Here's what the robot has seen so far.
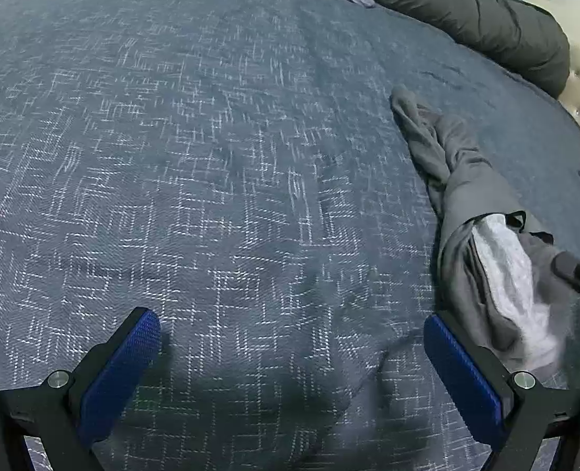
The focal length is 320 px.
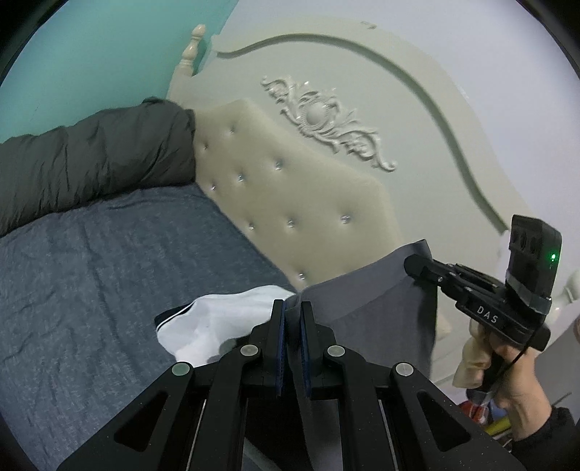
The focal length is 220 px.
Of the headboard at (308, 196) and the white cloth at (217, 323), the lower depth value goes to the white cloth.
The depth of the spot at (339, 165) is 41.5 cm.
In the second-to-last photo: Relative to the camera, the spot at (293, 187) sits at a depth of 19.5 cm.
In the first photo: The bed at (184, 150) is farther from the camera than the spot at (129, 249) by 4.0 cm.
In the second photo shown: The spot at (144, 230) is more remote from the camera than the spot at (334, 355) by 41.8 cm.
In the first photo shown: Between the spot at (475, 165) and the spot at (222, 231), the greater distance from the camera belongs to the spot at (475, 165).
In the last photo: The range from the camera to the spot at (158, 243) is 49.6 cm.
